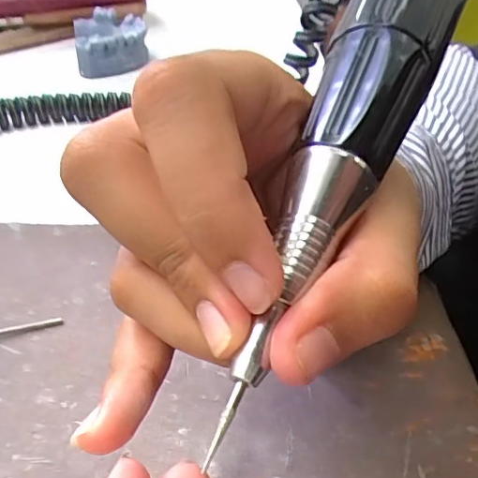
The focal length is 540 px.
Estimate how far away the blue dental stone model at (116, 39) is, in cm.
39.9
